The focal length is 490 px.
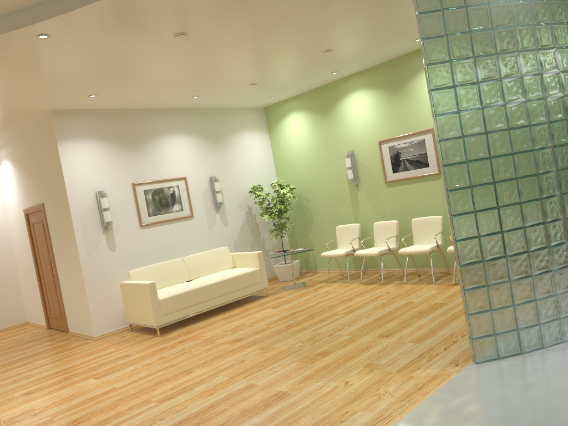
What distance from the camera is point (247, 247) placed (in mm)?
9155

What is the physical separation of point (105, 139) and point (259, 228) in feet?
10.8

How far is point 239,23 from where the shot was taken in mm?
4901

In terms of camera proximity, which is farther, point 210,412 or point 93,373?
point 93,373

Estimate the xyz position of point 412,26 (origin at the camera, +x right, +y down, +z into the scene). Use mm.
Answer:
(1577, -2293, 6042)

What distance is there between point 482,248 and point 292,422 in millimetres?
1979

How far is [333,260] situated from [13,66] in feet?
19.7

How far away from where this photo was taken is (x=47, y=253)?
799 cm

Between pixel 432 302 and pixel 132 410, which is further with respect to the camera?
pixel 432 302

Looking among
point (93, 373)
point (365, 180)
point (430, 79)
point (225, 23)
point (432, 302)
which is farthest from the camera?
point (365, 180)

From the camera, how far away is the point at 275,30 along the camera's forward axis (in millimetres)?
5291

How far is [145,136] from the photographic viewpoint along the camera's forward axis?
26.0 ft

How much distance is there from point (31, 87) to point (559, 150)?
561cm

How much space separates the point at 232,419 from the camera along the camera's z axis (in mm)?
3716

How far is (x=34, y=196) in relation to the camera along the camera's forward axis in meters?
8.03

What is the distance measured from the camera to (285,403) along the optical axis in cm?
383

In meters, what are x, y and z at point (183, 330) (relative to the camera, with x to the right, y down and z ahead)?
(-1.37, 1.61, 6.71)

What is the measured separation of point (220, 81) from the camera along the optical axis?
7.06 m

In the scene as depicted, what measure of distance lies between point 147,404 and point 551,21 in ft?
15.5

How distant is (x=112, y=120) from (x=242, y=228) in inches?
117

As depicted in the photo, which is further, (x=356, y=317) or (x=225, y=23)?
(x=356, y=317)

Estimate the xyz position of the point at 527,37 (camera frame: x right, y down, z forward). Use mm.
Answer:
(1964, -1418, 3972)

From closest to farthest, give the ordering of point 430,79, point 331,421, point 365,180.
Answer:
point 331,421, point 430,79, point 365,180
